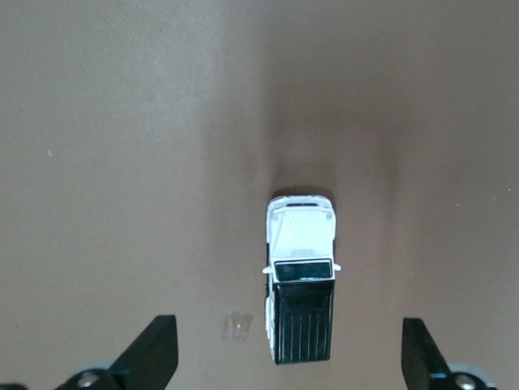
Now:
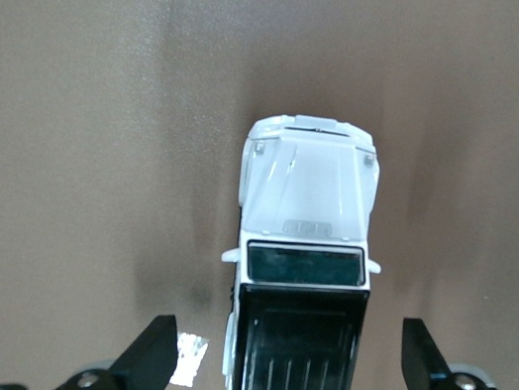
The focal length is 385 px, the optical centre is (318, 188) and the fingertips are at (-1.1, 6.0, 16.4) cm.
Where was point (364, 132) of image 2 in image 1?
[326, 198]
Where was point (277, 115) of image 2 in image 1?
[281, 196]
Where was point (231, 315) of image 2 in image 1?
[267, 298]
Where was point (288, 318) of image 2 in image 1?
[297, 296]
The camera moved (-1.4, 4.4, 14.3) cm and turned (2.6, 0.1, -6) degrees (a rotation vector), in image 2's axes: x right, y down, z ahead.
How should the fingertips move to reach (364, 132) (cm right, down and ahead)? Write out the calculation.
In image 1: (326, 198)
Lens distortion: small
With the camera's turn undone = (326, 198) rotated by (-2.6, -0.1, 6) degrees = (323, 216)
Parallax in y = 216 − 132 = 84 px
Pixels from centre = 216 − 188 = 28 px
Depth = (focal length × move down − pixels from centre × move ahead) ÷ parallax = (385 × 4.4 − 28 × 14.3) ÷ 84 = (1694 − 400.4) ÷ 84 = 1293.6 ÷ 84 = 15.4 cm
Right of the camera = (x − centre x) × depth ÷ focal length = (364 − 318) × 15.4 ÷ 385 = 1.8 cm
Down from the camera = (y − centre y) × depth ÷ focal length = (132 − 188) × 15.4 ÷ 385 = -2.2 cm
Offset = (right, down, depth) − fingertips = (1.8, -2.2, 15.4) − (-1.1, 6.0, 16.4) = (2.9, -8.2, -1.0) cm
Between the fingers? no
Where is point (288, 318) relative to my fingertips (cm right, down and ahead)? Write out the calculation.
In image 1: (297, 296)
Lens distortion: small
With the camera's turn undone = (297, 296) rotated by (-2.6, -0.1, 6) degrees = (284, 312)
Parallax in y = 312 − 318 = -6 px, too small to triangulate
Estimated depth ≈ 12.2 cm
Right of the camera = (x − centre x) × depth ÷ focal length = (288 − 318) × 12.2 ÷ 385 = -1.0 cm
Down from the camera = (y − centre y) × depth ÷ focal length = (318 − 188) × 12.2 ÷ 385 = 4.1 cm
Offset = (right, down, depth) − fingertips = (-1.0, 4.1, 12.2) − (-1.1, 6.0, 16.4) = (0.1, -1.9, -4.2) cm
Between the fingers? no
